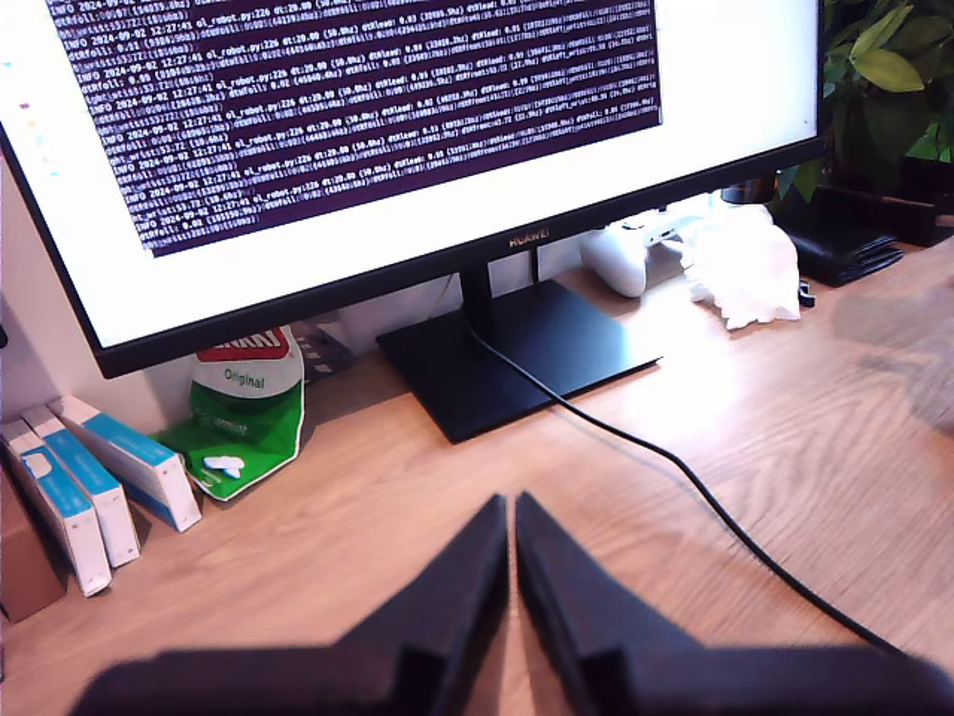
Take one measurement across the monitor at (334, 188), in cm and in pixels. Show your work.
Real size: about 45.3 cm
Edges: (21, 188), (713, 188)
Size in pixels = 713 - 21 = 692 px
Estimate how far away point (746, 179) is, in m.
0.539
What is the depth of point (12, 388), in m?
0.483
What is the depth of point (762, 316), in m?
0.561
